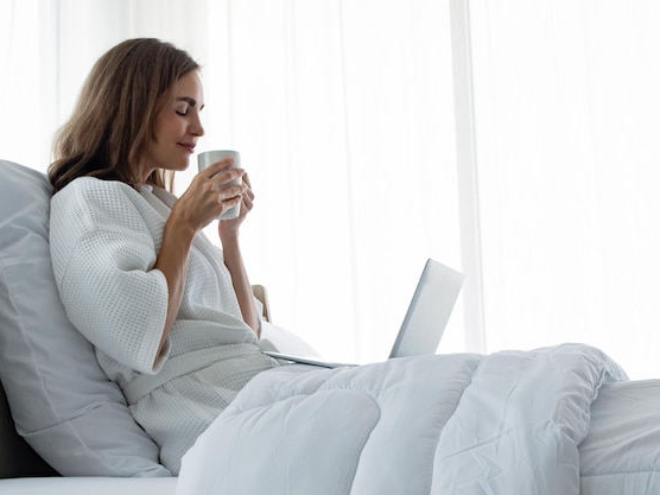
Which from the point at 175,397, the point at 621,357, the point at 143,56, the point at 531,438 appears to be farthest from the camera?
the point at 621,357

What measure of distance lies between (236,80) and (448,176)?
990 mm

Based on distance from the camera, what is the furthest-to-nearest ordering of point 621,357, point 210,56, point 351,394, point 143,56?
point 210,56 > point 621,357 > point 143,56 > point 351,394

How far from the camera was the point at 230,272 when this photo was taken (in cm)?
199

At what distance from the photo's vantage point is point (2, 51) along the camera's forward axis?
3084 millimetres

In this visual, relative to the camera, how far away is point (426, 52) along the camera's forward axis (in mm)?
3440

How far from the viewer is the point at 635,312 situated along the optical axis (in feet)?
10.2

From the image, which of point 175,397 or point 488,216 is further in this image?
point 488,216

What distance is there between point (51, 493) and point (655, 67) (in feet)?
8.72

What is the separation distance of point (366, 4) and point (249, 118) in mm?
650

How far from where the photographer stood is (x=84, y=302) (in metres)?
1.42

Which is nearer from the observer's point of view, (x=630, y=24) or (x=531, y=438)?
(x=531, y=438)

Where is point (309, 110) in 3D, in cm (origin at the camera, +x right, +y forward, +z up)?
(-8, 358, 55)

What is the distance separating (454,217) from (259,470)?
2.48 m

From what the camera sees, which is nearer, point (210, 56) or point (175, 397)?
point (175, 397)

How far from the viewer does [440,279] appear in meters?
1.63

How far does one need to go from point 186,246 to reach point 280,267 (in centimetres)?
200

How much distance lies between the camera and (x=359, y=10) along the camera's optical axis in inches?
139

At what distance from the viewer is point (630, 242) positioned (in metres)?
3.12

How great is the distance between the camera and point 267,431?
998 millimetres

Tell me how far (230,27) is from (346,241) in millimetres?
1039

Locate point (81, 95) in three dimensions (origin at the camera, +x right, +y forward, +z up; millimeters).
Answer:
(-506, 1818, 309)

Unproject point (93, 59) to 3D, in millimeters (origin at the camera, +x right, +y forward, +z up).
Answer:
(-938, 3540, 742)
